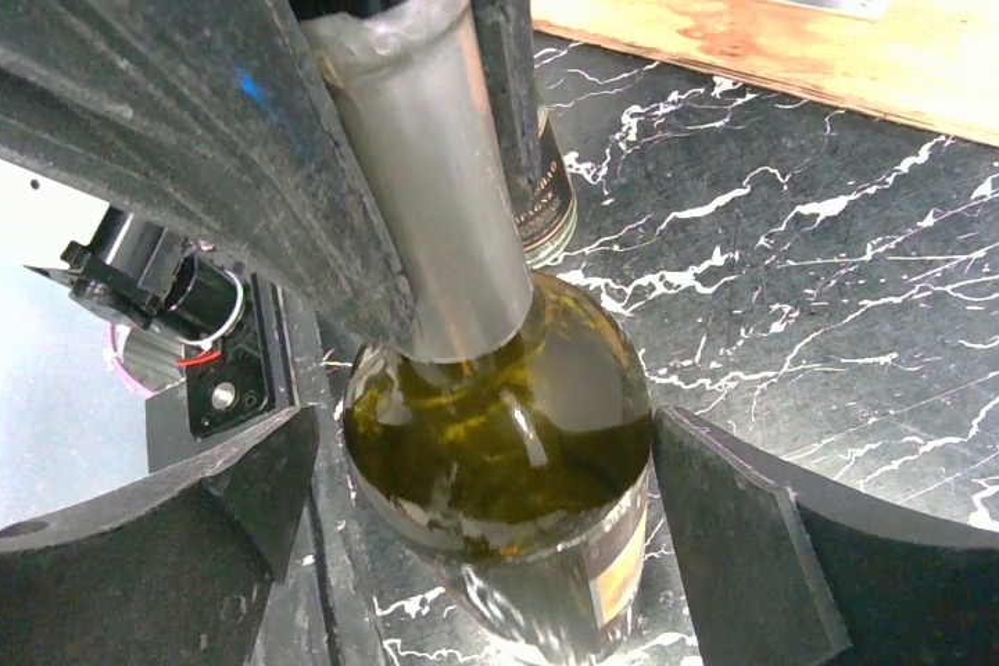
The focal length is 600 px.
How much approach distance remains between the fingertips and the wooden board near 958,68?

approx. 26.8 cm

Say whether the wooden board near 958,68 is left of the gripper.

no

Fingertips to the bottle near 500,416, what's the distance?

approx. 3.6 cm

